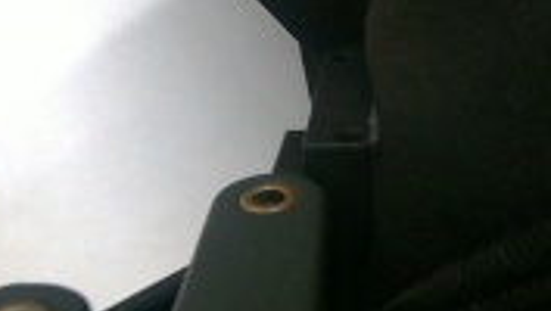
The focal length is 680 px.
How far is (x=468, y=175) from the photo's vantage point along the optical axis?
68mm

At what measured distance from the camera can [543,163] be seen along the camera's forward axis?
0.063 metres

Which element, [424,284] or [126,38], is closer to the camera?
[424,284]

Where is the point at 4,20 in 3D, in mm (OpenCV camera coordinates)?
(-65, -34, 182)

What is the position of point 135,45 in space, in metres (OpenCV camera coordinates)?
(-0.033, -0.027, 0.173)

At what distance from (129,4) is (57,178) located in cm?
4.5

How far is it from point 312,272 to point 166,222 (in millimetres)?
97

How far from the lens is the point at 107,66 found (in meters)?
0.173

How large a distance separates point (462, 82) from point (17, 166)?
130mm

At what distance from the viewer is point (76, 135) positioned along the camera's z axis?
17.1 cm

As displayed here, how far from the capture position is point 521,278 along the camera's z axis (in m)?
0.063

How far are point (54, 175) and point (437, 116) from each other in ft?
0.395

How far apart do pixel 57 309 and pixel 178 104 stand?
101 mm

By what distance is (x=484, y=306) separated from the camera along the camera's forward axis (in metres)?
0.065

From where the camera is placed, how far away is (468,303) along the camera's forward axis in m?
0.066

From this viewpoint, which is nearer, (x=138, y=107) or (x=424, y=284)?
(x=424, y=284)

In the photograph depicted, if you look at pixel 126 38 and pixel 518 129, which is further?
pixel 126 38

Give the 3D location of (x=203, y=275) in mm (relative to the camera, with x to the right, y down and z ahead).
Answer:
(-7, 12, 70)

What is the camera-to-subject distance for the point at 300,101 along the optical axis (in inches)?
6.36

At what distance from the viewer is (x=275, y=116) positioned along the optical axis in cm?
16.2

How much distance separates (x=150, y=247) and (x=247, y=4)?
61mm
